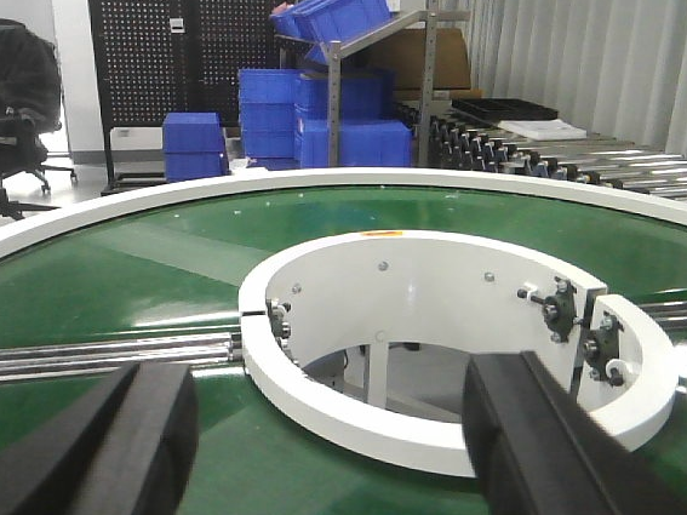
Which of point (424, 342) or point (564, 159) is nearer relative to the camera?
point (424, 342)

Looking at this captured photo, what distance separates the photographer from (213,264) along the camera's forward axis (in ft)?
3.670

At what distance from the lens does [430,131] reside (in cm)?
310.5

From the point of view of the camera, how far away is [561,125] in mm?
2724

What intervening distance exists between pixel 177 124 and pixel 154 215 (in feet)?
8.009

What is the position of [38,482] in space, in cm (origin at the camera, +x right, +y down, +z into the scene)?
(-4.1, 3.0, 8.0)

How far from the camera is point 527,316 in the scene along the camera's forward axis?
3.519 feet

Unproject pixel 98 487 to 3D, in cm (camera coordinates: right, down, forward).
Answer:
(-3.6, 3.4, 8.8)

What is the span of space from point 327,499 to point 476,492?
0.472 feet

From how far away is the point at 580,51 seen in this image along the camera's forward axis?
9.746 ft

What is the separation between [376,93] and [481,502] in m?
2.878

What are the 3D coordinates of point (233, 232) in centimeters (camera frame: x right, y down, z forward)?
(-24.0, -5.5, 129.7)

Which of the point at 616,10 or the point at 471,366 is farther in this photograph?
the point at 616,10

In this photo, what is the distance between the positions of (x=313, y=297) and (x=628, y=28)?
2.286m

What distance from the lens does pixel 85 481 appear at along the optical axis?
0.292 feet

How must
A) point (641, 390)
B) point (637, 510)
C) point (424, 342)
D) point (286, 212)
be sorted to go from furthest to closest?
point (286, 212) → point (424, 342) → point (641, 390) → point (637, 510)

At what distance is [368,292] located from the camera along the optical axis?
3.885 ft

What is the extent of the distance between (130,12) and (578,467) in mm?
4668

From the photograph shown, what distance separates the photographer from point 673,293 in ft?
3.392

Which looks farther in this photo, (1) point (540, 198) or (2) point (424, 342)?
(1) point (540, 198)

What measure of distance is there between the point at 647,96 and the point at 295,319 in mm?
2211

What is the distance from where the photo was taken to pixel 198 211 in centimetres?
143.8

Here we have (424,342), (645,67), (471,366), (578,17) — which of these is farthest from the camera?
(578,17)
